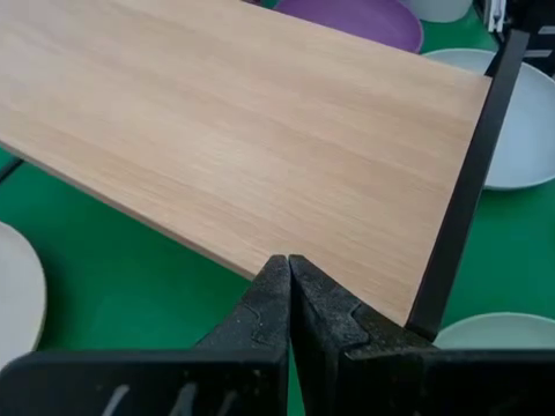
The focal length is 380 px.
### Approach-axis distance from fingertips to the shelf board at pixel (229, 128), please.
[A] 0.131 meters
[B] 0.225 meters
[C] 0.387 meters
[A]

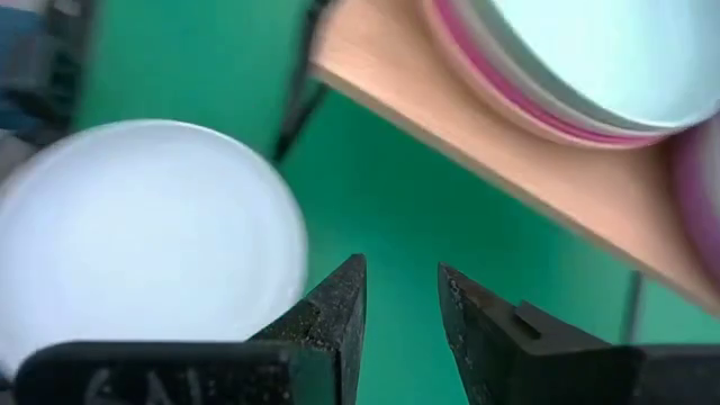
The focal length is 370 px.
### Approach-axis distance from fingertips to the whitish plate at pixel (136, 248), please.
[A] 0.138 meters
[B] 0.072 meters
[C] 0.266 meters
[A]

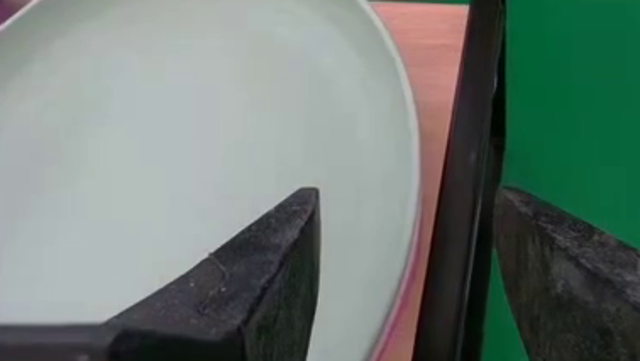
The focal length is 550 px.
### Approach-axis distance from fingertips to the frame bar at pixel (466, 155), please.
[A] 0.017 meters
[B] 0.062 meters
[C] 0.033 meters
[B]

